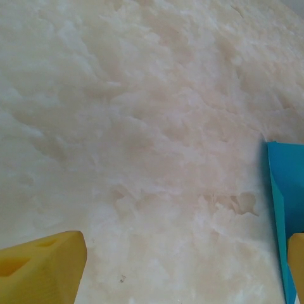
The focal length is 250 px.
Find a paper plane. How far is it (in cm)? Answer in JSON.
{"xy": [293, 184], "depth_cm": 30.1}
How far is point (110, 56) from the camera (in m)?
0.250
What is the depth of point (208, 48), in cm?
33.3
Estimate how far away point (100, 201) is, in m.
0.204
